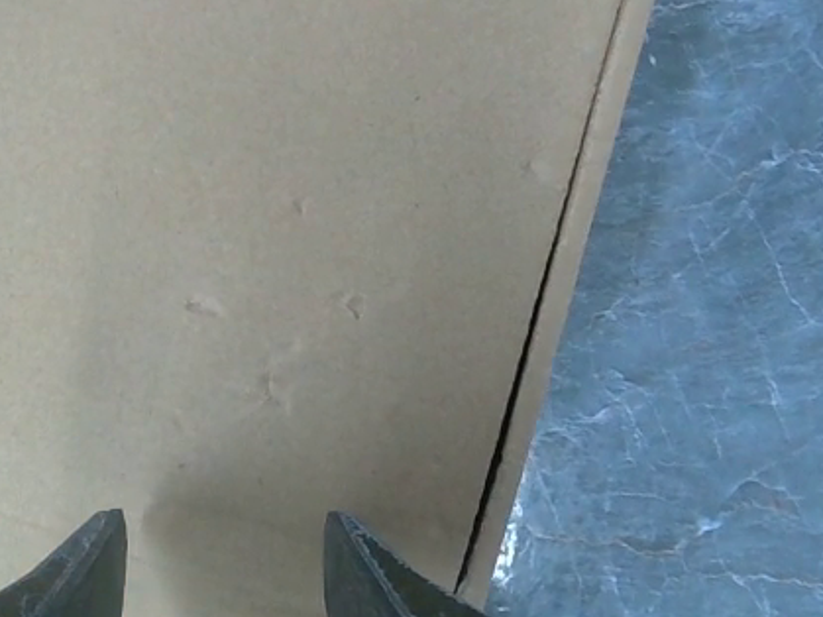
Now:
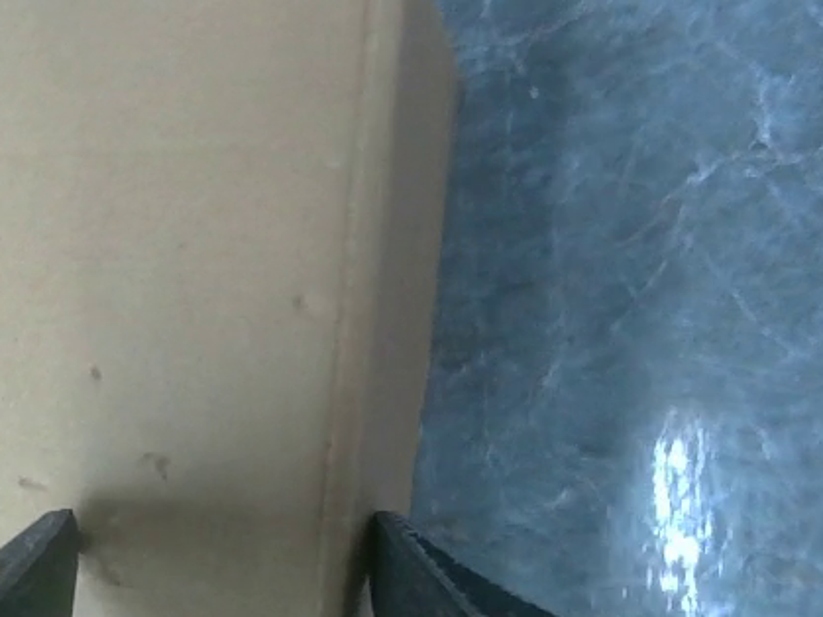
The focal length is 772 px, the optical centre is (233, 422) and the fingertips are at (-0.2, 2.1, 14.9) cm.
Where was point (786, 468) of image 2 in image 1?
[786, 415]
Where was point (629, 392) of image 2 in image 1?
[676, 333]
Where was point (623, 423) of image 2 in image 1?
[665, 358]
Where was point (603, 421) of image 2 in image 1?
[649, 354]
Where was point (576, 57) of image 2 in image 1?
[694, 37]
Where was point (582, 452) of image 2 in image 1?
[625, 378]
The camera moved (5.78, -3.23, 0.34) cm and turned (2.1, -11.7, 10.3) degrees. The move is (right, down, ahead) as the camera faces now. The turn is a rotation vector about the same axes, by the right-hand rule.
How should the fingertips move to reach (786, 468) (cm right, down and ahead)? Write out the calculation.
In image 1: (786, 415)
Lens distortion: small
Without the rotation = (786, 415) rotated by (-2.1, 11.7, -10.3) degrees = (1057, 311)
Disparity in x = 1057 - 786 = 271 px
Pixels from centre = 1057 - 233 = 824 px
Depth = (focal length * move right - pixels from centre * move ahead) / disparity = (772 * 5.78 - 824 * 0.34) / 271 = (4462.16 - 280.16) / 271 = 4182 / 271 = 15.4 cm
Right of the camera ~ 11.2 cm
Down from the camera ~ 0.9 cm
Offset = (right, down, depth) - fingertips = (11.2, 0.9, 15.4) - (-0.2, 2.1, 14.9) = (11.4, -1.2, 0.5) cm
Between the fingers? no
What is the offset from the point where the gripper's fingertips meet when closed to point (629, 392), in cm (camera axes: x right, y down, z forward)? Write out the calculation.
In image 1: (676, 333)
Lens distortion: small
Without the rotation = (676, 333) rotated by (-2.1, 11.7, -10.3) degrees = (887, 245)
Disparity in x = 887 - 629 = 258 px
Pixels from centre = 887 - 233 = 654 px
Depth = (focal length * move right - pixels from centre * move ahead) / disparity = (772 * 5.78 - 654 * 0.34) / 258 = (4462.16 - 222.36) / 258 = 4239.8 / 258 = 16.4 cm
Right of the camera = (x - centre x) * depth / focal length = (629 - 233) * 16.4 / 772 = 8.4 cm
Down from the camera = (y - centre y) * depth / focal length = (392 - 422) * 16.4 / 772 = -0.6 cm
Offset = (right, down, depth) - fingertips = (8.4, -0.6, 16.4) - (-0.2, 2.1, 14.9) = (8.6, -2.7, 1.5) cm
Between the fingers? no
